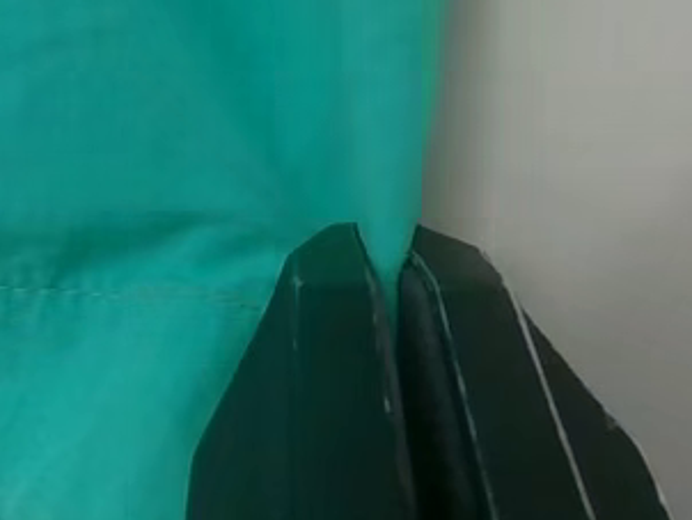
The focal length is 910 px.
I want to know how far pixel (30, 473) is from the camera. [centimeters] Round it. ~10 cm
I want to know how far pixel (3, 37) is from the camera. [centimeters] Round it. ~10 cm
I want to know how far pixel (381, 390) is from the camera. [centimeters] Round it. ~7 cm
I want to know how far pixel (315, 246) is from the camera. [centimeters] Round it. ~8 cm
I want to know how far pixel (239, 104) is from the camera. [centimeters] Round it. ~10 cm
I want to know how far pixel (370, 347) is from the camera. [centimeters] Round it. ~7 cm
